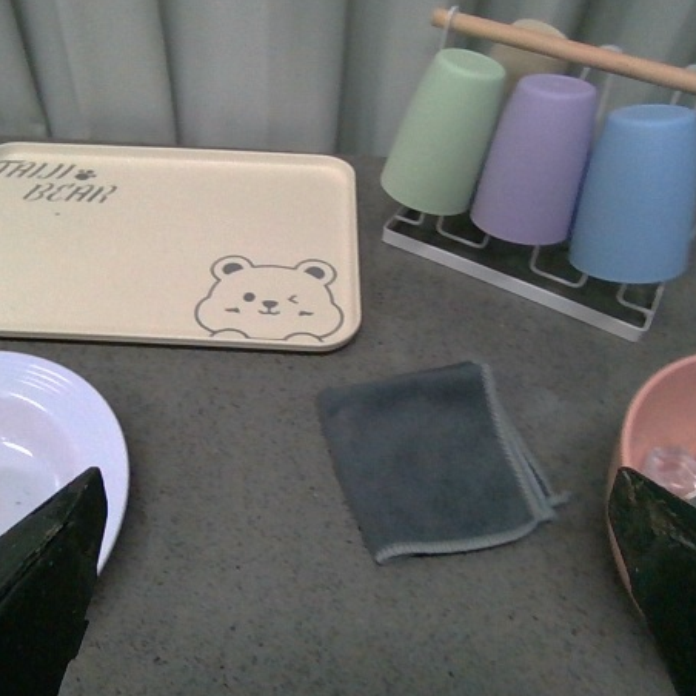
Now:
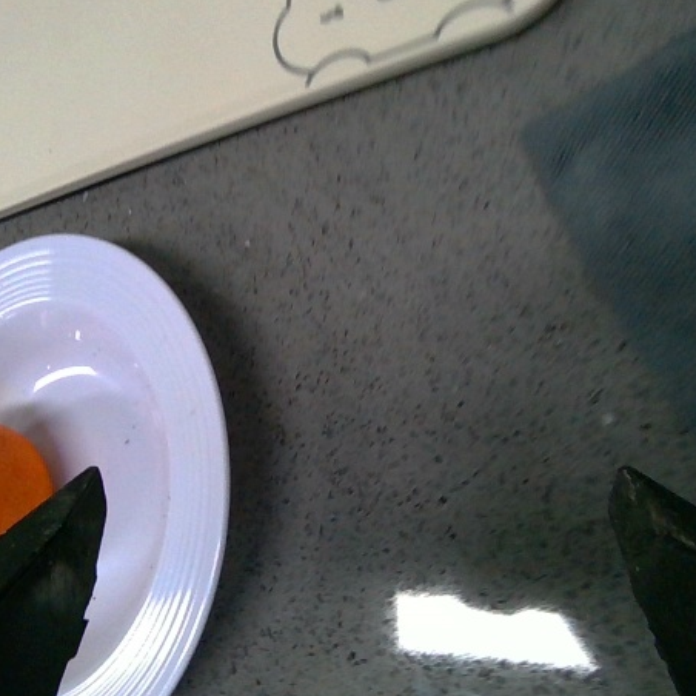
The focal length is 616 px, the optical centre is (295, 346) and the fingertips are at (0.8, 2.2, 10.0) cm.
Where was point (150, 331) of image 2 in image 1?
[84, 426]
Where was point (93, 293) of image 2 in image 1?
[42, 395]
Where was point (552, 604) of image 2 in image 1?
[288, 628]
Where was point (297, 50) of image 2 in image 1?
[208, 318]
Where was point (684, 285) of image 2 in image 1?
[375, 475]
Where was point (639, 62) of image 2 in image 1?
[371, 382]
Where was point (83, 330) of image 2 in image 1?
[15, 419]
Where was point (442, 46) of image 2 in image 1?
[286, 345]
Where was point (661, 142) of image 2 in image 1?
[374, 416]
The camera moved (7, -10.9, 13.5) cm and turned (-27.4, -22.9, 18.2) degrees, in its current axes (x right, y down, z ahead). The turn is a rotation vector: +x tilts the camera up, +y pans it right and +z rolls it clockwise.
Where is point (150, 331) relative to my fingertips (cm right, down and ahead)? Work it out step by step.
Match in image 1: (84, 426)
Lens distortion: small
With the camera's turn undone = (84, 426) rotated by (27.4, 22.9, -18.2) degrees = (322, 150)
Disparity in y = 150 − 331 = -181 px
Pixels from centre = 150 − 346 = -196 px
Depth = (focal length × move down − pixels from centre × move ahead) ÷ disparity = (616 × (-10.9) − (-196) × 13.5) ÷ (-181) = (-6714.4 − (-2646)) ÷ (-181) = -4068.4 ÷ (-181) = 22.5 cm
Right of the camera = (x − centre x) × depth ÷ focal length = (150 − 295) × 22.5 ÷ 616 = -5.3 cm
Down from the camera = (y − centre y) × depth ÷ focal length = (331 − 346) × 22.5 ÷ 616 = -0.5 cm
From the fingertips = (right, down, depth) − fingertips = (-5.3, -0.5, 22.5) − (0.8, 2.2, 10.0) = (-6.1, -2.7, 12.5) cm
Would closing now pinch that exact spot? no
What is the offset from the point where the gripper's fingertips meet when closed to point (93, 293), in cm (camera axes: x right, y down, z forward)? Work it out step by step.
Match in image 1: (42, 395)
Lens distortion: small
With the camera's turn undone = (42, 395) rotated by (27.4, 22.9, -18.2) degrees = (275, 135)
Disparity in x = 275 − 93 = 182 px
Pixels from centre = 275 − 295 = -20 px
Depth = (focal length × move right − pixels from centre × move ahead) ÷ disparity = (616 × 7 − (-20) × 13.5) ÷ 182 = (4312 − (-270)) ÷ 182 = 4582 ÷ 182 = 25.2 cm
Right of the camera = (x − centre x) × depth ÷ focal length = (93 − 295) × 25.2 ÷ 616 = -8.3 cm
Down from the camera = (y − centre y) × depth ÷ focal length = (293 − 346) × 25.2 ÷ 616 = -2.2 cm
From the fingertips = (right, down, depth) − fingertips = (-8.3, -2.2, 25.2) − (0.8, 2.2, 10.0) = (-9.1, -4.4, 15.2) cm
Would closing now pinch that exact spot? no
